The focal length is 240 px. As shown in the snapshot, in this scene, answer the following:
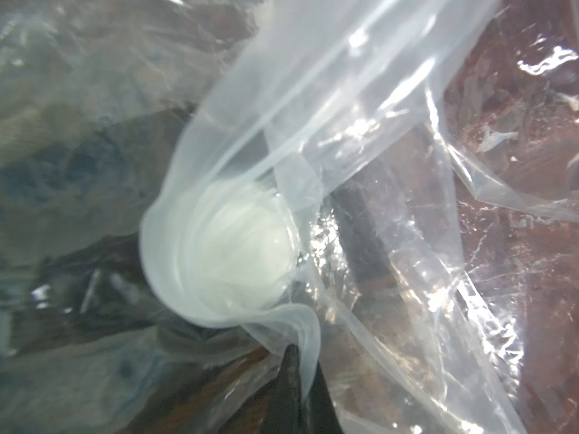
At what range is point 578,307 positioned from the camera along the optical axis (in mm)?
147

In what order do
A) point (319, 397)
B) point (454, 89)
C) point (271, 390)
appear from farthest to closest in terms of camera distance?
point (454, 89)
point (271, 390)
point (319, 397)

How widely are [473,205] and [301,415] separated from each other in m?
0.140

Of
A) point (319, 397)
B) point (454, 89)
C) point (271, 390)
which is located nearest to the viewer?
point (319, 397)

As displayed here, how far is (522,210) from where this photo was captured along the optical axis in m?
0.140

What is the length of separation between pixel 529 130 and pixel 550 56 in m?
0.040

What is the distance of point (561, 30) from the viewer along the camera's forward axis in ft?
0.431

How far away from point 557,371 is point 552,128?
14.5 cm

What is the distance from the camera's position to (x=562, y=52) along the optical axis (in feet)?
0.435

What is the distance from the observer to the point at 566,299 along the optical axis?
0.480ft

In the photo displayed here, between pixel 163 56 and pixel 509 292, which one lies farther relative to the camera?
pixel 509 292

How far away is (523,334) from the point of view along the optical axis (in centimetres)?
14.7

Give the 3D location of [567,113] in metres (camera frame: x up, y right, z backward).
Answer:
(0.057, 0.164, -0.136)

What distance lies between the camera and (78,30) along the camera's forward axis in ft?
0.392

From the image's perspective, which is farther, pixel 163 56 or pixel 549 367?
pixel 549 367

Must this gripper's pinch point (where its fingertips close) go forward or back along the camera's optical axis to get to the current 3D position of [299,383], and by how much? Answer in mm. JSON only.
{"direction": "back", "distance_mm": 22}

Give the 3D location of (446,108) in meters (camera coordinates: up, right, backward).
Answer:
(0.057, 0.088, -0.133)

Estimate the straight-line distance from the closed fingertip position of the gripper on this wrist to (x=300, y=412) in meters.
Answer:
0.026

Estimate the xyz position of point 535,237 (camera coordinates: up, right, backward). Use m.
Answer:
(-0.012, 0.150, -0.142)

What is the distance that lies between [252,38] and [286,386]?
0.142 meters

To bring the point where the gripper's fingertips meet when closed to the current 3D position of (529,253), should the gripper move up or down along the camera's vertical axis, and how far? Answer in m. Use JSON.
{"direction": "up", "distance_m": 0.029}

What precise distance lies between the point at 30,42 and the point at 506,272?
0.276 m

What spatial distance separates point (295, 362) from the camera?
8.2 centimetres

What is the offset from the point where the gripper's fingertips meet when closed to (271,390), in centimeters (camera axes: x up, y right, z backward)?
(-2.3, -1.2, -1.5)

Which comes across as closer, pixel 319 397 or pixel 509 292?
pixel 319 397

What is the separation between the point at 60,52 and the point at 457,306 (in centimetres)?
24.2

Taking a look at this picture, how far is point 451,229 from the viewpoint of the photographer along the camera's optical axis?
0.457 ft
